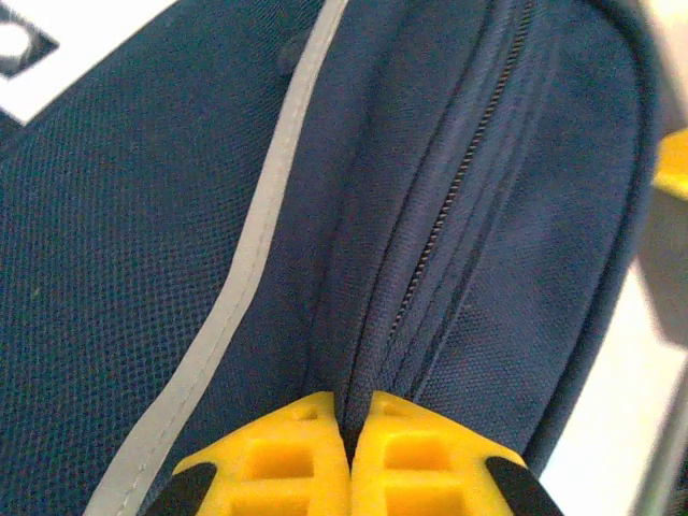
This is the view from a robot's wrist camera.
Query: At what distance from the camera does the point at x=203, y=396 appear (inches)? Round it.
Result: About 4 inches.
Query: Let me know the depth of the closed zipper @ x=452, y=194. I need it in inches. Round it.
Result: About 3 inches.
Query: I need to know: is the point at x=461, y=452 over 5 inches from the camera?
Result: No.
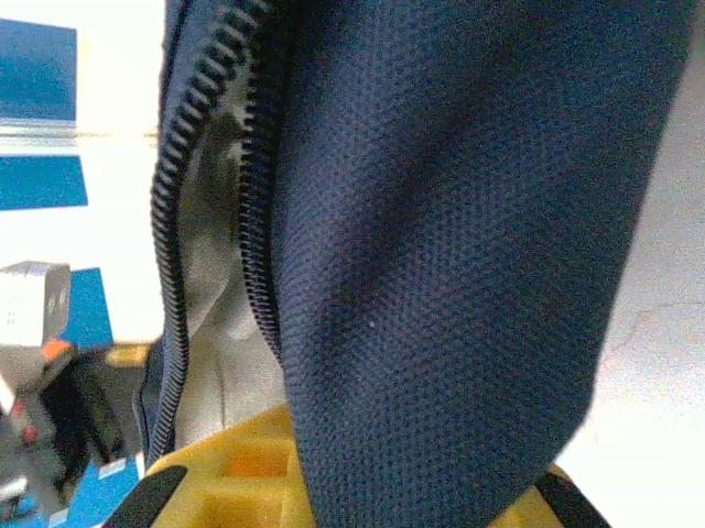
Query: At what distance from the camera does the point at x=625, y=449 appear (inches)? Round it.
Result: About 7 inches.
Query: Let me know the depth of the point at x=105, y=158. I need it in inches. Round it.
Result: About 31 inches.
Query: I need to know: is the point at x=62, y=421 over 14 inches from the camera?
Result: No.
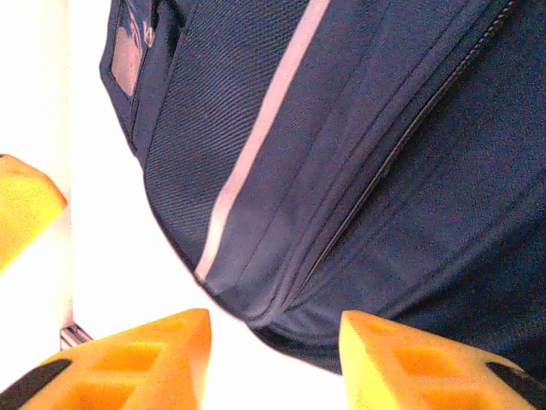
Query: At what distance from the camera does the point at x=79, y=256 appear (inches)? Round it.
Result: About 24 inches.
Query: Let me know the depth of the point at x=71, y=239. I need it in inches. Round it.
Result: About 25 inches.
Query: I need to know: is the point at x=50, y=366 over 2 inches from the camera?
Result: Yes.
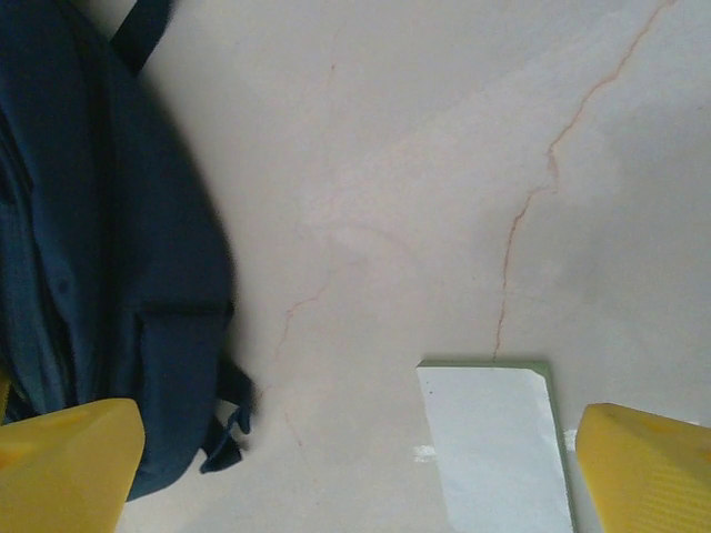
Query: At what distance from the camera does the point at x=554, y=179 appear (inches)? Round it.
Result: About 6 inches.
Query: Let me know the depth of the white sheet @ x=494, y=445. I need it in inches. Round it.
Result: About 7 inches.
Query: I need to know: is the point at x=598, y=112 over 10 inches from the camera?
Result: No.
